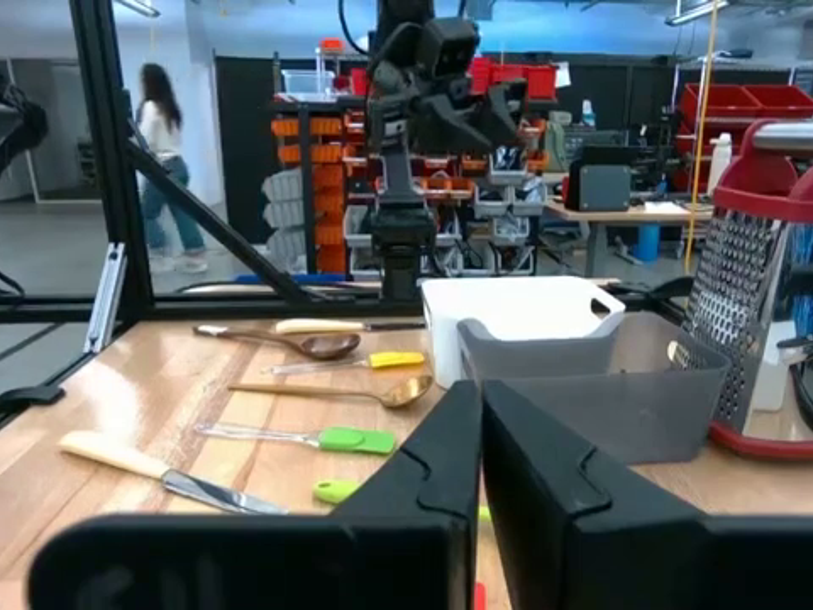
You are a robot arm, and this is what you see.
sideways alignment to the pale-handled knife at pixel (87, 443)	left 0.249m
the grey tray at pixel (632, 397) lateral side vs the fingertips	right
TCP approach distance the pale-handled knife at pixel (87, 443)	0.233m
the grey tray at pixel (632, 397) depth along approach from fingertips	0.255m
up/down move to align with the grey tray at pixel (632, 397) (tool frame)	down 0.145m
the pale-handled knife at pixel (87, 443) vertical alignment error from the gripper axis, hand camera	down 0.170m
